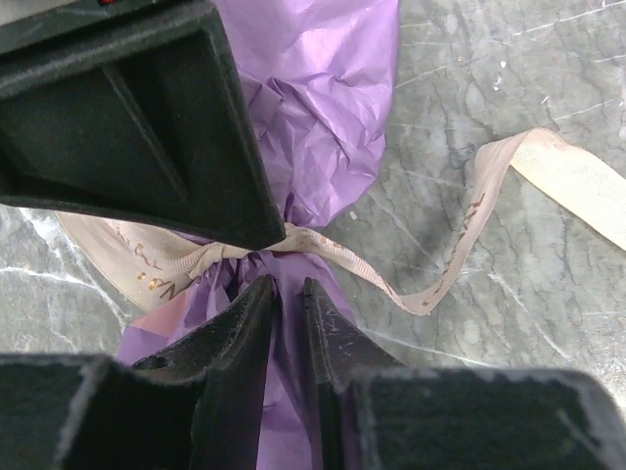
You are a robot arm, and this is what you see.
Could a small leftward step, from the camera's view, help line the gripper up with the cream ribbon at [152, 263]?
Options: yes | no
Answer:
yes
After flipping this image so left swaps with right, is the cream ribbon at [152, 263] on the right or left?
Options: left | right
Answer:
right
